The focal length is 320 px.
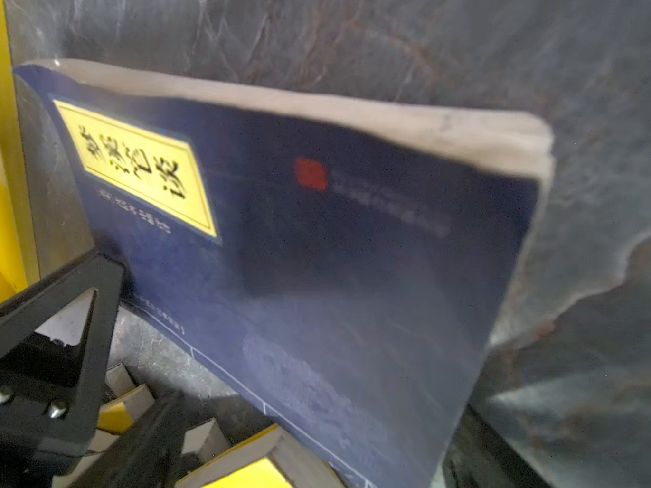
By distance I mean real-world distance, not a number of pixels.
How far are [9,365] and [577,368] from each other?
0.185 meters

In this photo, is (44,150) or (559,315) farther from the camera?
(44,150)

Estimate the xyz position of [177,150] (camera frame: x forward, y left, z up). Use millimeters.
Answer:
(87, 42, 25)

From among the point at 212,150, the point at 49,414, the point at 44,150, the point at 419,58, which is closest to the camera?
the point at 419,58

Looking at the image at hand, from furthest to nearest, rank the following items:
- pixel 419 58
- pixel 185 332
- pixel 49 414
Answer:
1. pixel 185 332
2. pixel 49 414
3. pixel 419 58

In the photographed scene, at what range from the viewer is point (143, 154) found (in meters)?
0.095

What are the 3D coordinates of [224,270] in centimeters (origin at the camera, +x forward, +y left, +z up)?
(10.4, 3.3, -0.8)

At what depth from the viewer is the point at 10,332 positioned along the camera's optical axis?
11.4 centimetres

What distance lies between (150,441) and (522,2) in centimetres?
11.1

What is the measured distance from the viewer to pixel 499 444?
0.075 m

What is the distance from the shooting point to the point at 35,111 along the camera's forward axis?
16.7cm

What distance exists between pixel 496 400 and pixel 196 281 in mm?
98

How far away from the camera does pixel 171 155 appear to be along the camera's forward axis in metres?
0.089

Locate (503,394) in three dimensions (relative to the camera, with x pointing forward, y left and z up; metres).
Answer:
(0.082, -0.043, -0.034)

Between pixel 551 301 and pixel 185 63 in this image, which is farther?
pixel 185 63

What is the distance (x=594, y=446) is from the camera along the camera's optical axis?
0.249ft

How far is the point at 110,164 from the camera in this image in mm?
107

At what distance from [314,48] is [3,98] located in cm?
21.6

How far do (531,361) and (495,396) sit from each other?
14 mm

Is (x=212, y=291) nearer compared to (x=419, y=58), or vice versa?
(x=419, y=58)

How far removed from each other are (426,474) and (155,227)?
0.376ft

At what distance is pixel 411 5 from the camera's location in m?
0.058

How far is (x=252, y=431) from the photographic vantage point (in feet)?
0.568
